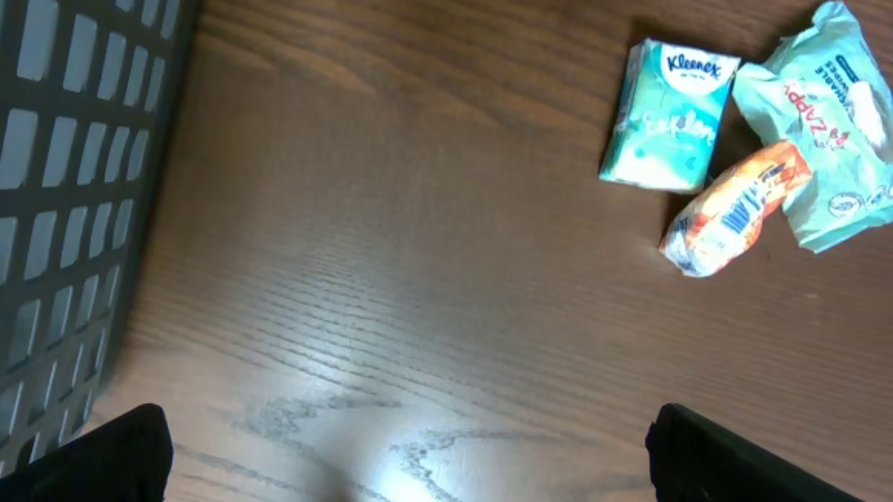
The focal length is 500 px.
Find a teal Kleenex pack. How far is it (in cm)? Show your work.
Pixel: (679, 77)
Edges: (652, 188), (686, 49)
Span in the image = sqrt((686 - 652)^2 + (188 - 49)^2) = 143 px
Physical span: about 7.2 cm
Depth = focal length * physical span / span in the image = 500 * 7.2 / 143 = 25.2 cm
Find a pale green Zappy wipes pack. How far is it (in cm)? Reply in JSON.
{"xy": [812, 96], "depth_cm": 25.3}
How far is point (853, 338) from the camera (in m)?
0.307
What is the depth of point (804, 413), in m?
0.314
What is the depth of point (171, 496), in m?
0.327
